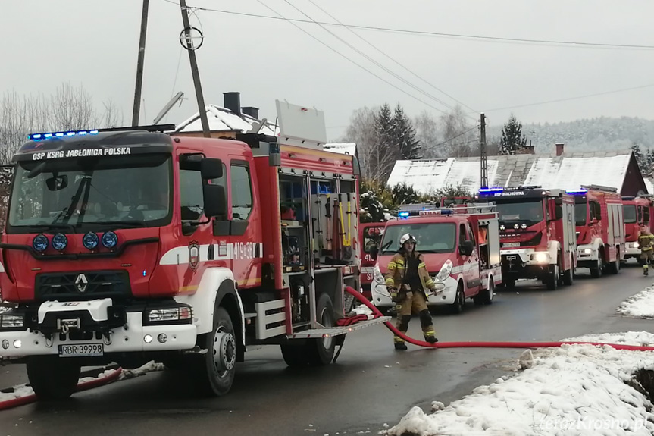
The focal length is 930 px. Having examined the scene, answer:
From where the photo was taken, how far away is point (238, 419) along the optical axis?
8930 millimetres

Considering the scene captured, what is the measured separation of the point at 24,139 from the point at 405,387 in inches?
818

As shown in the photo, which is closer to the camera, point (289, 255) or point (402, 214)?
point (289, 255)

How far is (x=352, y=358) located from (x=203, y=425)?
550cm

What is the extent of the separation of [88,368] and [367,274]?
1272 centimetres

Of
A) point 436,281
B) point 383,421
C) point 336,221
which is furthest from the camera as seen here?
point 436,281

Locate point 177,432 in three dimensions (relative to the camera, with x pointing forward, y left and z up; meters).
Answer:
(8.34, 1.33, -1.91)

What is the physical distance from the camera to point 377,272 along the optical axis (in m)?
20.9

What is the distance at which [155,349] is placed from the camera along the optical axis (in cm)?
916

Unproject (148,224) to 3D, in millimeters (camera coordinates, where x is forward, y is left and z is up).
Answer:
(9344, 1782, -61)

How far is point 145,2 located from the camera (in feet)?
83.2

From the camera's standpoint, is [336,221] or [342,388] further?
[336,221]

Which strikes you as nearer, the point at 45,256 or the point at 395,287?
the point at 45,256

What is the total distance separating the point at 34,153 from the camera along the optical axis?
9820 millimetres

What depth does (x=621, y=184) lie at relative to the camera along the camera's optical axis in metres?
71.9

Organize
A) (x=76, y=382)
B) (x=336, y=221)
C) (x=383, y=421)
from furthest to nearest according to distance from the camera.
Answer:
1. (x=336, y=221)
2. (x=76, y=382)
3. (x=383, y=421)

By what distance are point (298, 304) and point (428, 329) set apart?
308 cm

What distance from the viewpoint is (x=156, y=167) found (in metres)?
9.58

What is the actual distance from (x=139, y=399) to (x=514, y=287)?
20.8m

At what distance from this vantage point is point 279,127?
12.1 m

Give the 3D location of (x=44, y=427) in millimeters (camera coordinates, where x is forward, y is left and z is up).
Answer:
(8734, 2644, -1956)

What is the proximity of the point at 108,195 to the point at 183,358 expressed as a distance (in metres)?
1.84

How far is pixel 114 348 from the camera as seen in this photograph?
9203mm
